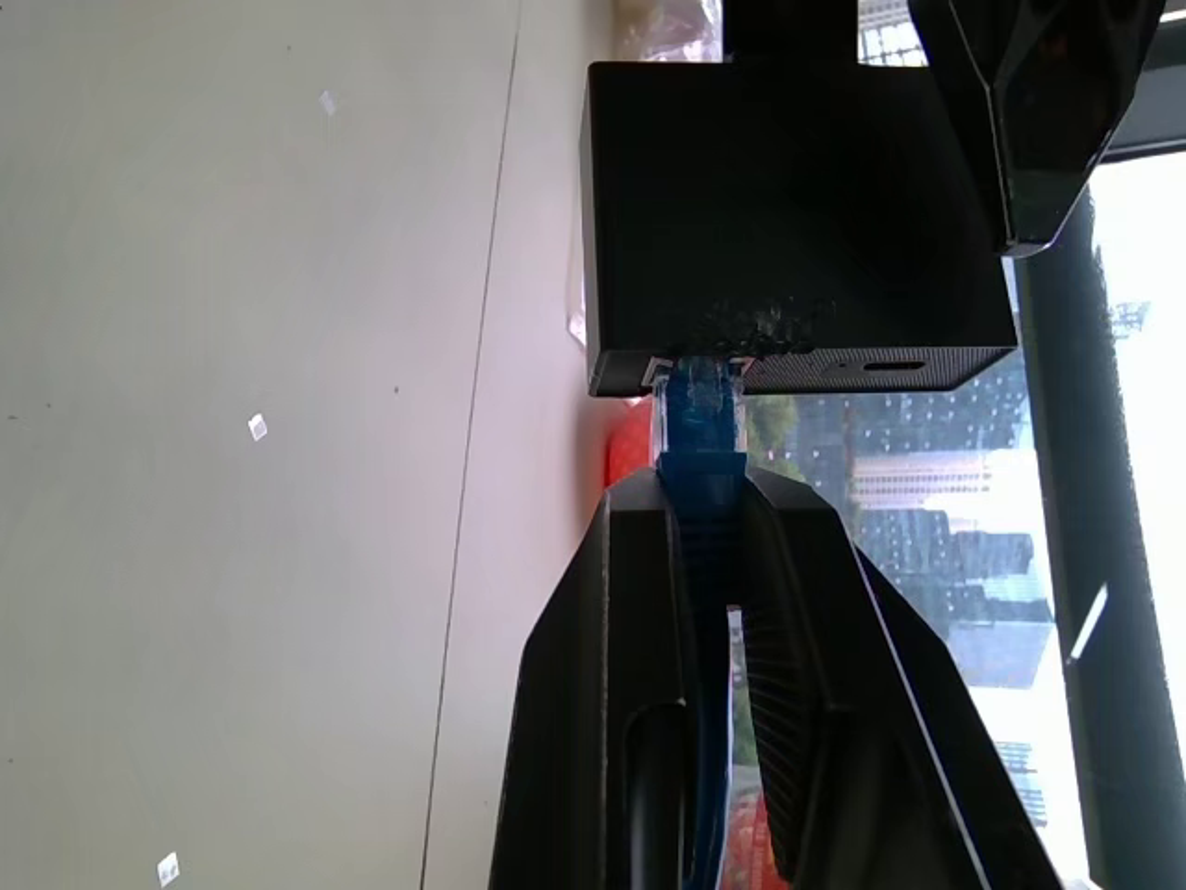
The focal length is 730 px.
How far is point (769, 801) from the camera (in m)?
0.071
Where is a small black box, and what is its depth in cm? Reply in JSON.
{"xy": [784, 217], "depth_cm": 9.7}
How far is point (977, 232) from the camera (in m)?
0.098
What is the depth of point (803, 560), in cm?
7.0
